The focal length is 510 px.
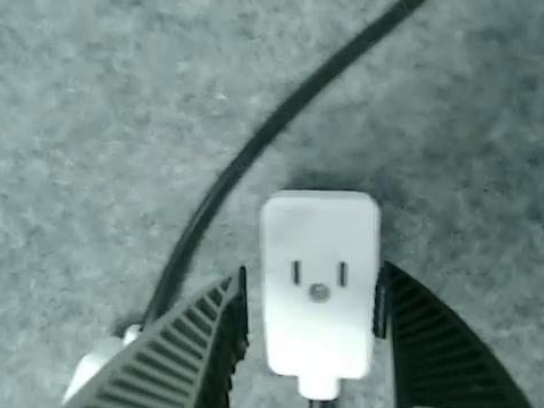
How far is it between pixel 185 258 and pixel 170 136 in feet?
0.12

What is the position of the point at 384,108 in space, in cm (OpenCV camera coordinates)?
(3.2, -2.7, 14.5)

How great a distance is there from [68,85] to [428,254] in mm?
118

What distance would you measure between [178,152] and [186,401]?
8.5cm

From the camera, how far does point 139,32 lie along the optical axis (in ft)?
0.50

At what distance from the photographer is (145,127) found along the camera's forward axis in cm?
15.5

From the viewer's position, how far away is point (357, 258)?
132 mm

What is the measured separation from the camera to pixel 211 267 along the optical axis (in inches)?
6.16

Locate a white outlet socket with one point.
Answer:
[318,281]

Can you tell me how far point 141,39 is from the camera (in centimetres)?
15.3

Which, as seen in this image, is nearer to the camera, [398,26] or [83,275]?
[398,26]

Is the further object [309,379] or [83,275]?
[83,275]

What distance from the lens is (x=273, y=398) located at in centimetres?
15.8

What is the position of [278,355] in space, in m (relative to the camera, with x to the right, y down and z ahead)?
(0.002, 0.040, 0.137)

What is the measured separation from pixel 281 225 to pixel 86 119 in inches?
2.78

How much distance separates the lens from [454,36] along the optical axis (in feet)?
0.46

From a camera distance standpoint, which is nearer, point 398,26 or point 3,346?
point 398,26

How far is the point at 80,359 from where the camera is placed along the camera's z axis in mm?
166
